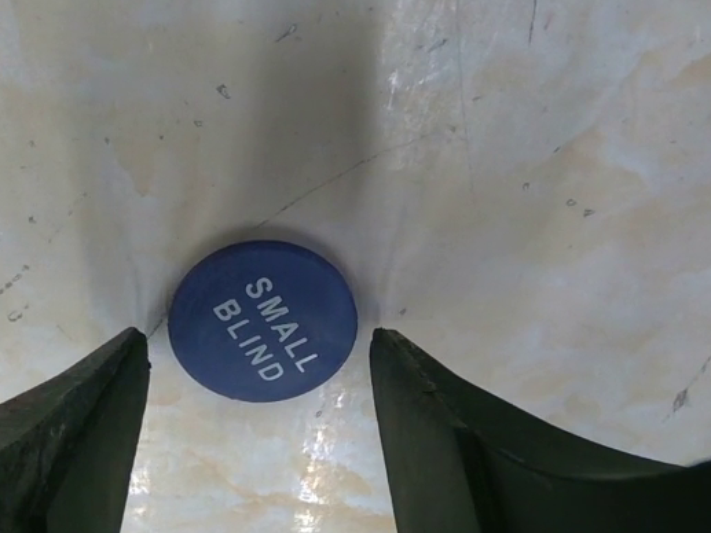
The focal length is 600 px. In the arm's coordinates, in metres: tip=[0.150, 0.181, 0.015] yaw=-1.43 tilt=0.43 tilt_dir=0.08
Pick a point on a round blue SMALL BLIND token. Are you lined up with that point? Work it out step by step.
Round blue SMALL BLIND token: pixel (263, 315)
Where the gripper would land: (262, 338)
Gap right in the image: about 0.000 m
Gap up in the image: about 0.010 m
Image right, in the arm's axes = (cos(yaw), sin(yaw)) = (cos(-1.43), sin(-1.43)) = (0.140, -0.990)
Image up, in the arm's axes = (-sin(yaw), cos(yaw)) = (0.990, 0.140)
Move = gap right * image right + gap up * image up = 0.000 * (0.140, -0.990) + 0.010 * (0.990, 0.140) = (0.010, 0.001) m
New position = tip + move = (0.150, 0.181) + (0.010, 0.001) = (0.160, 0.182) m
Distance to move = sqrt(0.010^2 + 0.001^2) = 0.010 m
Lined up (within 0.02 m)? 0.010 < 0.02, so yes
